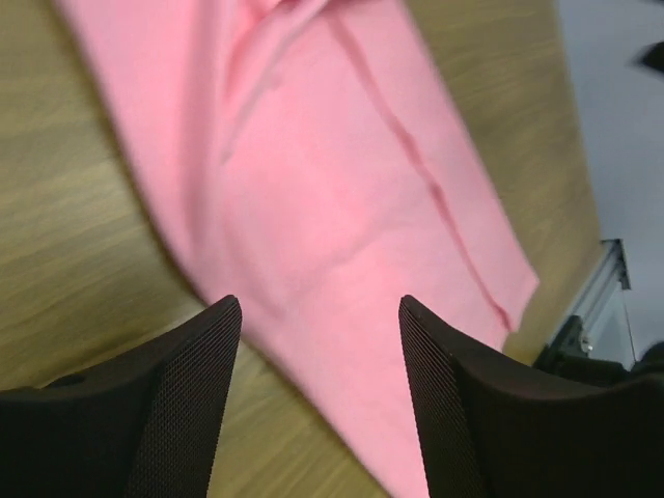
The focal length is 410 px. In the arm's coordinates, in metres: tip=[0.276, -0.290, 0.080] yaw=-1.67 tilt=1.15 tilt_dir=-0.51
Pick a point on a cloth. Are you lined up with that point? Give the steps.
Cloth: pixel (314, 184)
Spot straight below the gripper: (228, 298)
Error right in the picture ≈ 0.054 m
Error up in the picture ≈ 0.068 m
Picture right, in the arm's axes = (cos(yaw), sin(yaw)) = (cos(-1.67), sin(-1.67)) = (-0.099, -0.995)
Picture up, in the arm's axes = (-sin(yaw), cos(yaw)) = (0.995, -0.099)
Move = error right * picture right + error up * picture up = 0.054 * (-0.099, -0.995) + 0.068 * (0.995, -0.099) = (0.062, -0.060) m
New position = tip + move = (0.276, -0.290) + (0.062, -0.060) = (0.338, -0.350) m
Length of the move = sqrt(0.062^2 + (-0.060)^2) = 0.086 m
Lined up (within 0.02 m)? 0.086 >= 0.02, so no
